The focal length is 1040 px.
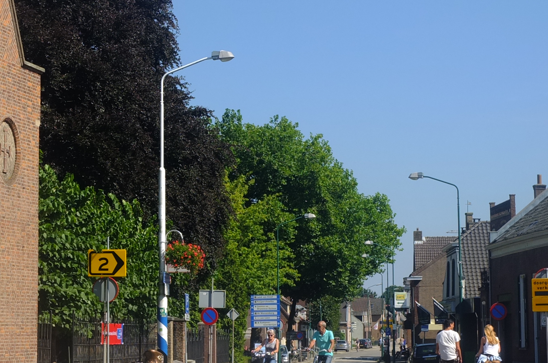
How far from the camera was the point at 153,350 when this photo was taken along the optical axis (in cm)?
2799

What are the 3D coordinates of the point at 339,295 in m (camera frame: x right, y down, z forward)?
(4.22, 7.30, 66.88)

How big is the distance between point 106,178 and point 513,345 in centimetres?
2487

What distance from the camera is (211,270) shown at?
34874 mm

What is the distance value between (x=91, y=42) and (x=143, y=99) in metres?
2.68

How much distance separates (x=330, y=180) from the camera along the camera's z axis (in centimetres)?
6524

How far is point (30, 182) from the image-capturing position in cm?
2197

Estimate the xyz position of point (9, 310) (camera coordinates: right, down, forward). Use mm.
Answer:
(-5295, 2591, 20615)

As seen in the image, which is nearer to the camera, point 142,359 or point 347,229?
point 142,359

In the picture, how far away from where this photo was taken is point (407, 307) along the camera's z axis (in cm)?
7675

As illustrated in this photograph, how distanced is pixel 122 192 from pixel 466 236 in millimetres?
45351

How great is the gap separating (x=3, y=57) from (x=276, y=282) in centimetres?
3894

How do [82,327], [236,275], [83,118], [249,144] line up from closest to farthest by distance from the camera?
1. [82,327]
2. [83,118]
3. [236,275]
4. [249,144]

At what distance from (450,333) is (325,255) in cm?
4164

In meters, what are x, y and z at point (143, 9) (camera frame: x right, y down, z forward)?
(-4.23, -5.56, 33.35)

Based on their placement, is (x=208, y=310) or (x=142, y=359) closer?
(x=142, y=359)

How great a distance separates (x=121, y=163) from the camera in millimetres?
29808

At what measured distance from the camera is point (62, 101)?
3007cm

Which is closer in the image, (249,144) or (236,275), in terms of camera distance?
(236,275)

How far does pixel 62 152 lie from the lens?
1176 inches

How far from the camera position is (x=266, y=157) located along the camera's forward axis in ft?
208

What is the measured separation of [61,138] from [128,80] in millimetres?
2669

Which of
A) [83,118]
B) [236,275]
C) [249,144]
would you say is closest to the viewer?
[83,118]
